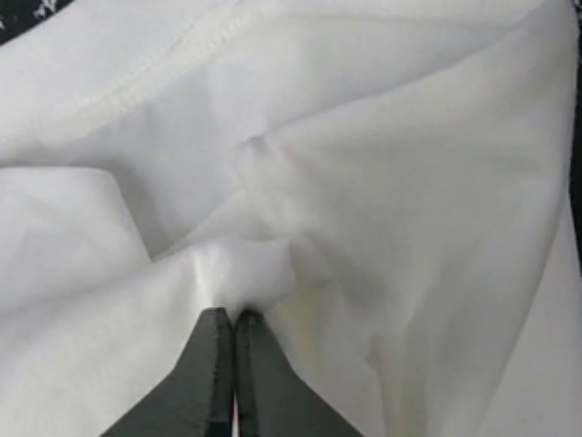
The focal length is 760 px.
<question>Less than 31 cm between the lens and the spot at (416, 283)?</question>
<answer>yes</answer>
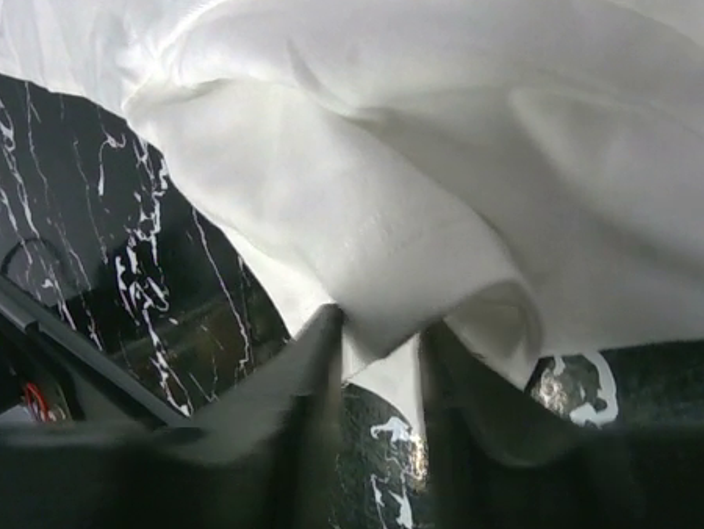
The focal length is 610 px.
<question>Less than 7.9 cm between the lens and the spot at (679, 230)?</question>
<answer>no</answer>
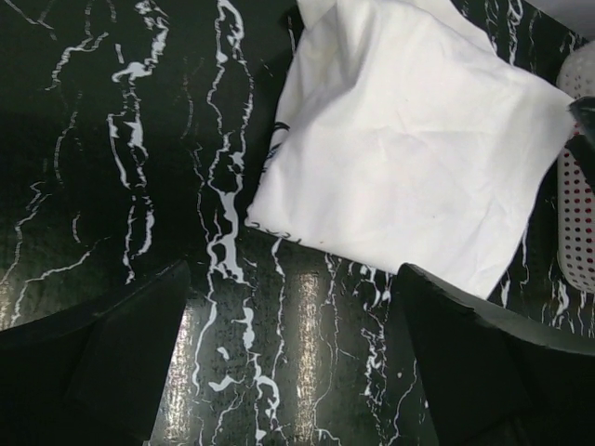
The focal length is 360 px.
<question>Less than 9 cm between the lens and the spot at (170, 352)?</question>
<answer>no</answer>
